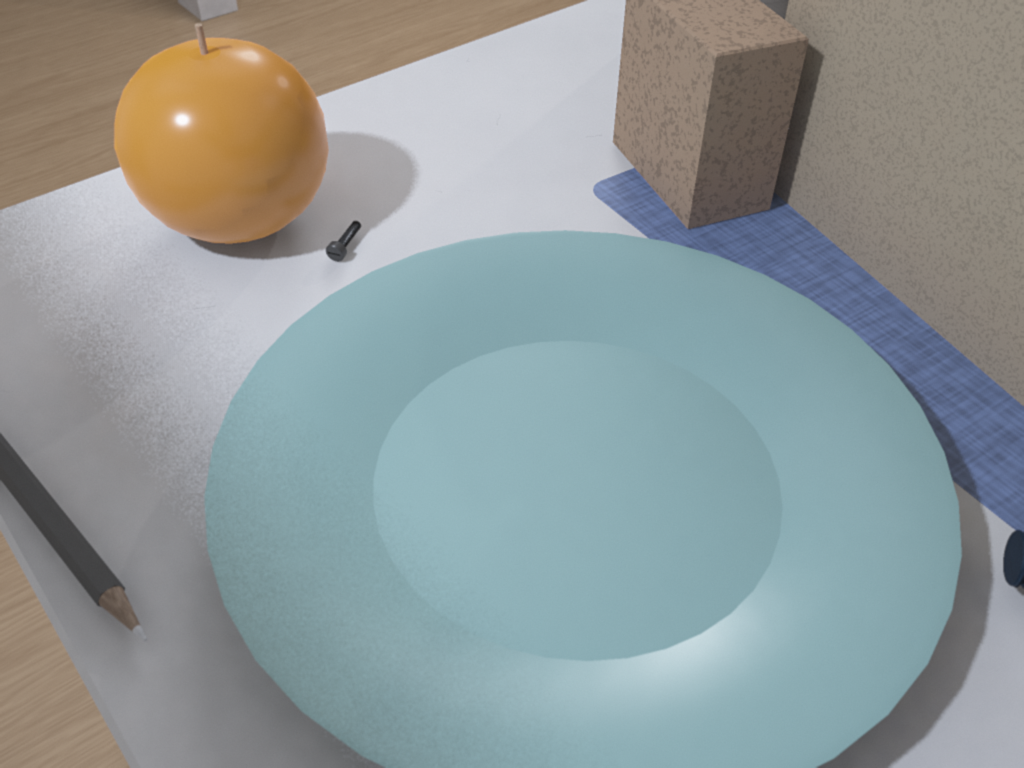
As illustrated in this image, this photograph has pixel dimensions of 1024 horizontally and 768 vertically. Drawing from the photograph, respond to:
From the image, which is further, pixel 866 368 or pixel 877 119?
pixel 877 119

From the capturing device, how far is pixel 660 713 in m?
0.238

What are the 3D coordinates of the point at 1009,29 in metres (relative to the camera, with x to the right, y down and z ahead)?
(0.144, -0.102, 0.288)

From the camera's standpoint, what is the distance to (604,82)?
47.6cm

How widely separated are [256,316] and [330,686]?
0.521ft

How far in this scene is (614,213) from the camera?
401 millimetres

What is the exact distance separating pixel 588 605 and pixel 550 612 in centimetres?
1.0

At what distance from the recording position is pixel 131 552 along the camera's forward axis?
0.283 m

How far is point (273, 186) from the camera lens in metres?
0.349

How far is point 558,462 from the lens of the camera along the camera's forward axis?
302 mm

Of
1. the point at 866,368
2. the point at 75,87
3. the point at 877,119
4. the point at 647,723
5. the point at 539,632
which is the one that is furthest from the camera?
the point at 75,87

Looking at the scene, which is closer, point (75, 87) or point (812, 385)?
point (812, 385)

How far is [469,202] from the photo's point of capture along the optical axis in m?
0.405

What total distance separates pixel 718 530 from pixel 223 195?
0.655 feet

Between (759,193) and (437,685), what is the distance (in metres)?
0.241

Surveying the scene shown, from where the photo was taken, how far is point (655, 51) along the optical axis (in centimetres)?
37.9

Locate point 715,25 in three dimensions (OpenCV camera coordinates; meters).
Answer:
(0.073, -0.128, 0.356)
